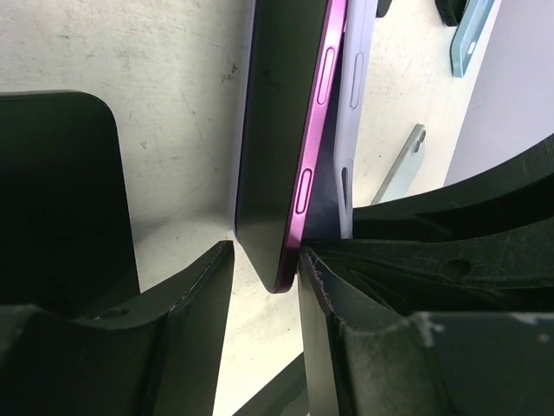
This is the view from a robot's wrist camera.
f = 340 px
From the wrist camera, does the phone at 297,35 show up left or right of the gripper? right
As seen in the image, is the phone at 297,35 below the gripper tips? no
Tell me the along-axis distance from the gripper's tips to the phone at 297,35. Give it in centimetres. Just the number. 4.5
